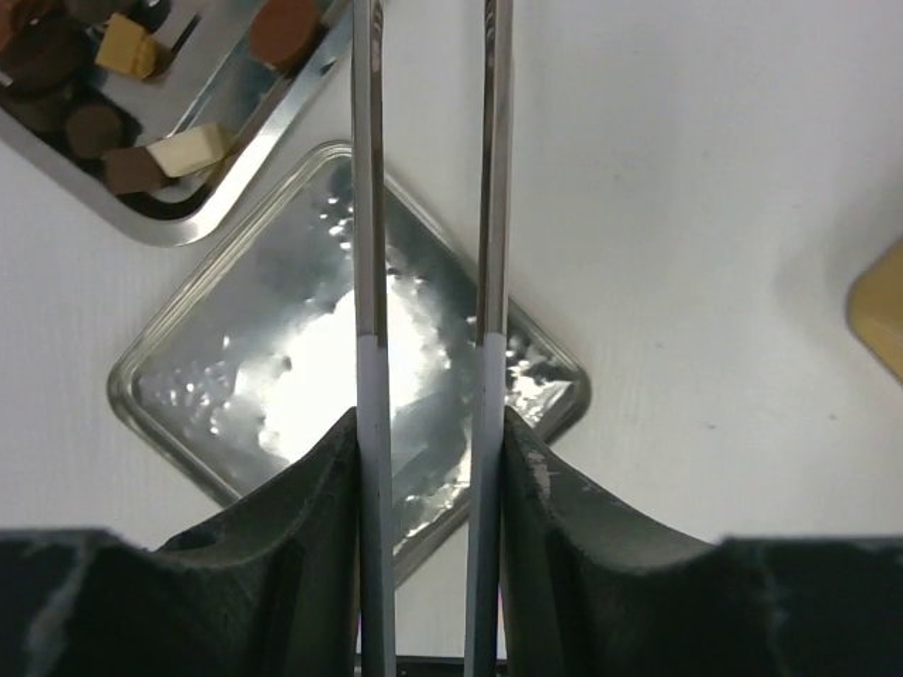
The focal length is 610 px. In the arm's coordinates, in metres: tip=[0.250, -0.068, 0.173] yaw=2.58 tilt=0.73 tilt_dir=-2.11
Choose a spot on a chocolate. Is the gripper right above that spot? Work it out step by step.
Chocolate: pixel (282, 34)
Going straight down, the gripper lands at: (440, 330)
Offset right in the image ≈ -0.069 m
Offset up in the image ≈ 0.135 m
Image right, in the arm's axes = (cos(yaw), sin(yaw)) = (cos(2.58), sin(2.58)) = (-0.846, 0.533)
Image up, in the arm's axes = (-sin(yaw), cos(yaw)) = (-0.533, -0.846)
Move = offset right × image right + offset up × image up = -0.069 × (-0.846, 0.533) + 0.135 × (-0.533, -0.846) = (-0.014, -0.151) m
New position = tip + move = (0.250, -0.068) + (-0.014, -0.151) = (0.236, -0.219) m
Distance to move = √((-0.014)² + (-0.151)²) = 0.152 m
Lined up (within 0.02 m)? 0.152 ≥ 0.02, so no
